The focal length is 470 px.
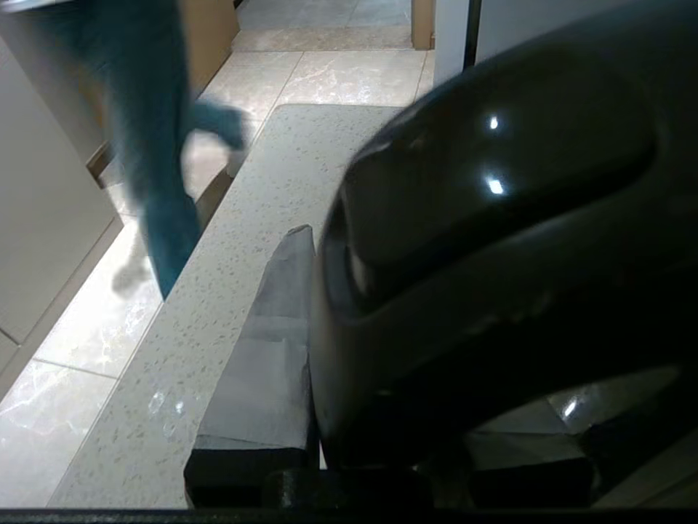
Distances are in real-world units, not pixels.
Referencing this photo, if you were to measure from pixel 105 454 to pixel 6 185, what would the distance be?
1149 mm

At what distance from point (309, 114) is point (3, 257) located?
1.13 metres

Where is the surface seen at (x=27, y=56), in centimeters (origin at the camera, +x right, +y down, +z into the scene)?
(-90.7, -58.1, 125.5)

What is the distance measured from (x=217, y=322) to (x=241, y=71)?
2515 mm

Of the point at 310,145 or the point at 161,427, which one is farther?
the point at 310,145

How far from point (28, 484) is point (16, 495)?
0.04 metres

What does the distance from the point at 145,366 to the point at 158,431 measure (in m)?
0.05

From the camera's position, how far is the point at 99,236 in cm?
151.8

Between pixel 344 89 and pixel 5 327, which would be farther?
pixel 344 89

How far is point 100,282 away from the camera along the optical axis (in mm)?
1539

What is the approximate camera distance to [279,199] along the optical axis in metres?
0.37

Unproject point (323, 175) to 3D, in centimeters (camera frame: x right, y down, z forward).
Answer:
(-2.1, -7.0, 38.2)

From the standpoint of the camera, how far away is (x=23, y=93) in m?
1.08

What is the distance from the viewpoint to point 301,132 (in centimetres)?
42.1

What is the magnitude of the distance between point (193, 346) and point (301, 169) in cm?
17.3

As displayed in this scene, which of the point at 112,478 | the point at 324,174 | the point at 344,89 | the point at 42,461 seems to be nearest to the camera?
the point at 112,478

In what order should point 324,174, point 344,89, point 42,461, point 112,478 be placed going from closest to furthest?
point 112,478
point 324,174
point 42,461
point 344,89

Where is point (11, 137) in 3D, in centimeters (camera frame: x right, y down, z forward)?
(-82.5, -30.3, 108.0)

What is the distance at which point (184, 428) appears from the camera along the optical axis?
0.26m

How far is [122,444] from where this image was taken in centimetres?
26.0

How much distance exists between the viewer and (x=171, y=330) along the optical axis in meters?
0.30

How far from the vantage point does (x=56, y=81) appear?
1374mm

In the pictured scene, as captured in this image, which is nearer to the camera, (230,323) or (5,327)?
(230,323)
